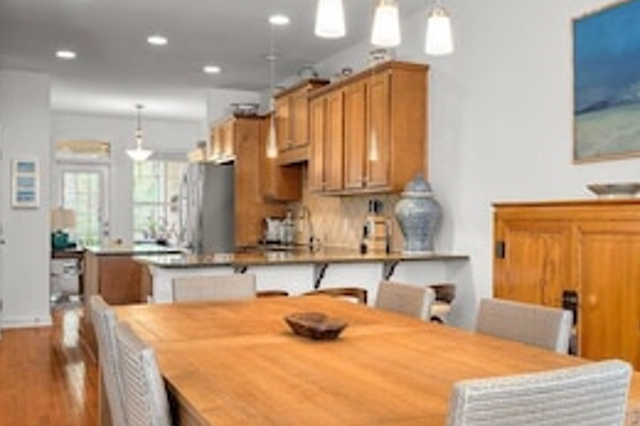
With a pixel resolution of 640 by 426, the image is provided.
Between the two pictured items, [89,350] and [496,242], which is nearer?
[496,242]

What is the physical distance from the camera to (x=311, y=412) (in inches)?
53.2

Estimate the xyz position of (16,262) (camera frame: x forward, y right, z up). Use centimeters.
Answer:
(732, -324, -54)

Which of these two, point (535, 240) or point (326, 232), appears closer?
point (535, 240)

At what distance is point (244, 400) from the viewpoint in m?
1.45

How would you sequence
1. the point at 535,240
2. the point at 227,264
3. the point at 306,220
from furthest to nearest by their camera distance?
1. the point at 306,220
2. the point at 227,264
3. the point at 535,240

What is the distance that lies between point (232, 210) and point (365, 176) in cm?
266

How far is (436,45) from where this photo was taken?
7.94ft

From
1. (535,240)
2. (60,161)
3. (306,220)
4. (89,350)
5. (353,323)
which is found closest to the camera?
(353,323)

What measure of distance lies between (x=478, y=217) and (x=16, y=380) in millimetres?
3465

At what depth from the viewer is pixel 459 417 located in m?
1.08

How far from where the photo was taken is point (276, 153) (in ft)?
22.6

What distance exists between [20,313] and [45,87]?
2.46m

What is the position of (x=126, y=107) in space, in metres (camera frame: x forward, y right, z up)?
(9.74, -2.73, 1.49)

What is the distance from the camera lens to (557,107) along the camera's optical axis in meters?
3.74

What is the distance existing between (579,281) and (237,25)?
3.63 meters

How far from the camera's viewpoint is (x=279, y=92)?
6.73 metres

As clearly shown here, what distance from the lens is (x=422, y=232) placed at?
4.71 metres

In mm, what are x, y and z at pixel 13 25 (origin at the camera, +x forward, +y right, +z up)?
(5582, -2467, 1504)

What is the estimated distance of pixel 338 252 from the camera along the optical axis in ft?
20.1

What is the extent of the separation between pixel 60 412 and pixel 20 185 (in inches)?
152

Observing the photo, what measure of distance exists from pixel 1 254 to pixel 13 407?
3.45 m

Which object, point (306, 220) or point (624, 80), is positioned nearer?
point (624, 80)
